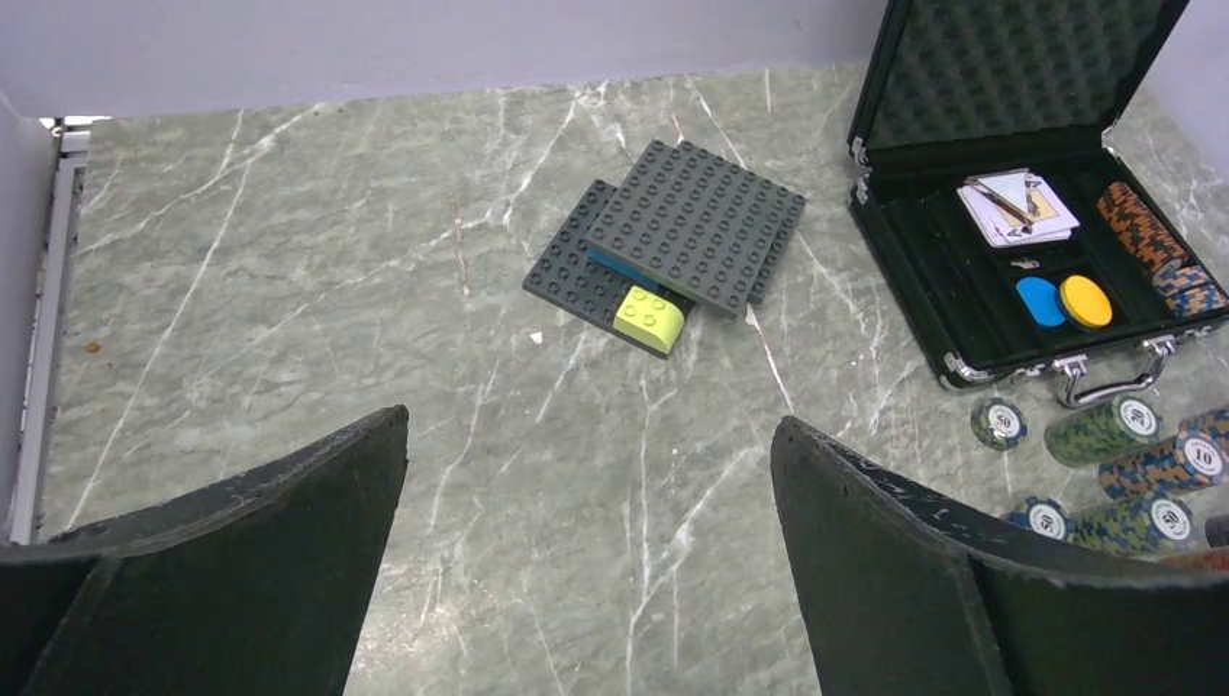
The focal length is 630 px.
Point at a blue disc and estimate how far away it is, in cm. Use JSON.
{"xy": [1038, 293], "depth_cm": 55.5}
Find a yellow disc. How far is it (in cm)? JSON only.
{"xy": [1086, 303], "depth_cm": 54.7}
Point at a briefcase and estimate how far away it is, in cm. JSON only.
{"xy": [1005, 79], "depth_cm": 56.0}
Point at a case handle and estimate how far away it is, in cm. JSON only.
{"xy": [1158, 347], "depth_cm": 52.3}
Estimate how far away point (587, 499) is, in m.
0.43
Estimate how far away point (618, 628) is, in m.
0.40
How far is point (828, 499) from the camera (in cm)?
10.9
